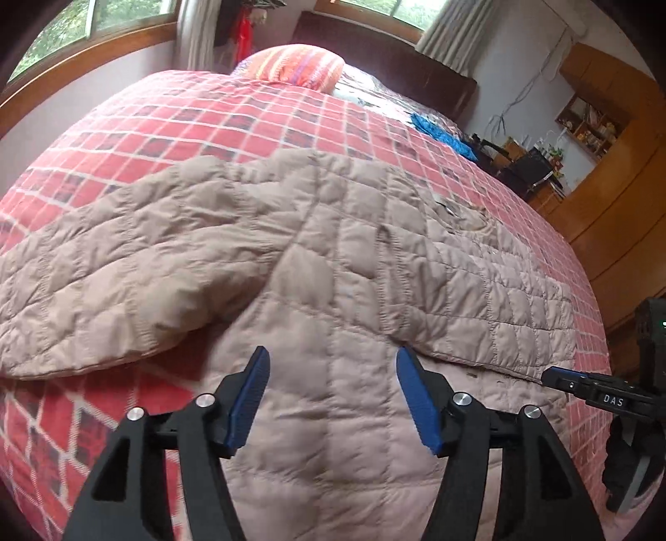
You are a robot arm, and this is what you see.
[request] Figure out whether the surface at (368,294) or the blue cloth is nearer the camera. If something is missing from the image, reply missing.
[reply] surface at (368,294)
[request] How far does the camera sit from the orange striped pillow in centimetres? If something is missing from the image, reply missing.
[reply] 88.2
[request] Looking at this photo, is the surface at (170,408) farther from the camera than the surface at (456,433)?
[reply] Yes.
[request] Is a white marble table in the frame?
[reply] No.
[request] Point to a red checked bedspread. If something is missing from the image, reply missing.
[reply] (166,125)
